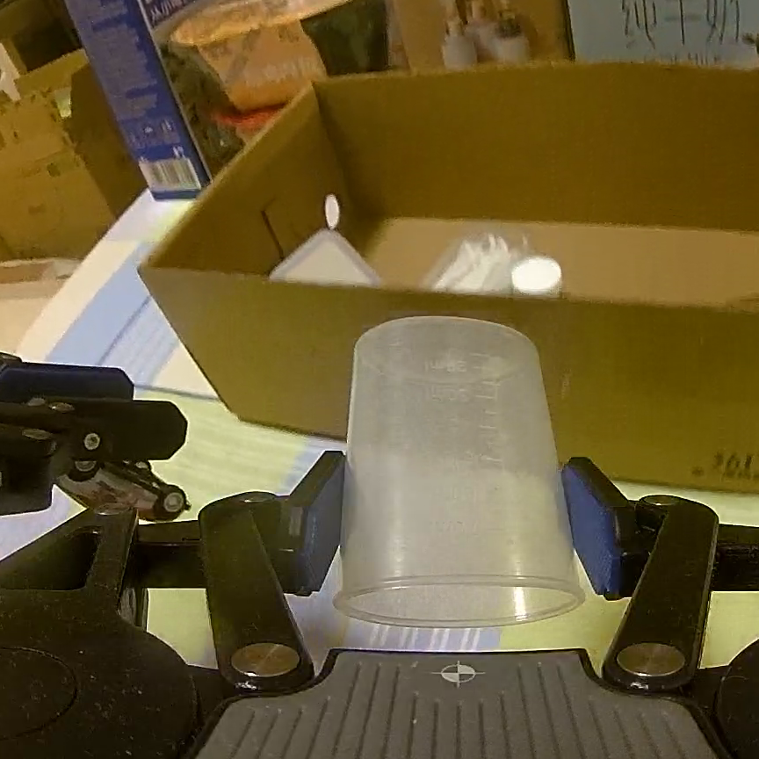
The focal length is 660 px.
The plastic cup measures 4.3 cm across.
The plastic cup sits 11.6 cm from the camera.
